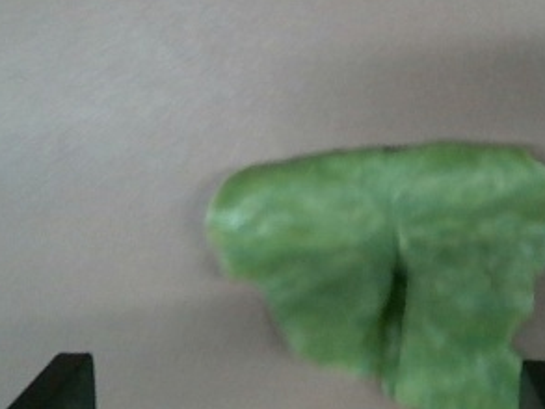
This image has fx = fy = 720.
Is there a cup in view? No, there isn't.
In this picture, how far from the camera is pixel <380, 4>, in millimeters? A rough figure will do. 245 mm from the camera.
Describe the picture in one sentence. A blurry close-up shows a green, lettuce-like leaf on a plain greyish-beige surface, with dark gripper tips at the lower edges.
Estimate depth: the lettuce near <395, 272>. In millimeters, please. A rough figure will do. Maybe 253 mm.
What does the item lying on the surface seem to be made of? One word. Leaf
